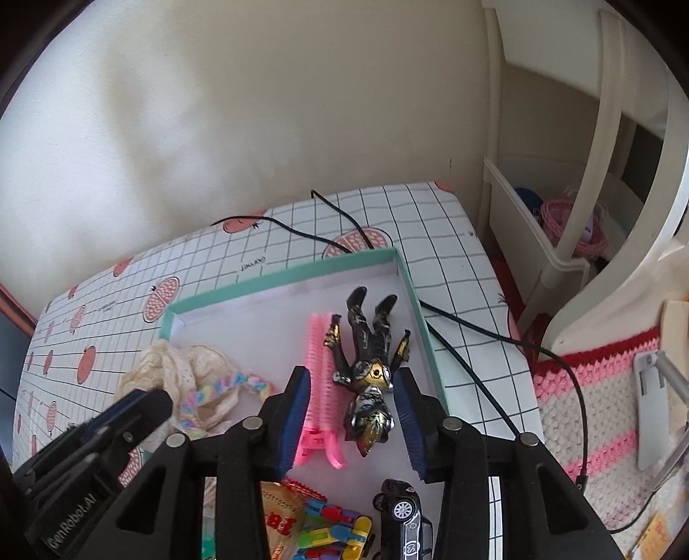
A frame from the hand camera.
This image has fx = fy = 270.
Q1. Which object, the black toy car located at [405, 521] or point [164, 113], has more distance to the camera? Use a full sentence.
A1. In this photo, of the black toy car located at [405, 521] and point [164, 113], the more distant one is point [164, 113].

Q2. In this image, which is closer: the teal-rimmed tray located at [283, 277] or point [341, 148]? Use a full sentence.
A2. Out of the teal-rimmed tray located at [283, 277] and point [341, 148], closest to the camera is the teal-rimmed tray located at [283, 277].

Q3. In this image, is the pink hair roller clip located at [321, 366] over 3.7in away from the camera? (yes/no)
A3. yes

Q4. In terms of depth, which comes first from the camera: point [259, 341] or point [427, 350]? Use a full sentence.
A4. Of point [259, 341] and point [427, 350], the camera is closer to point [427, 350].

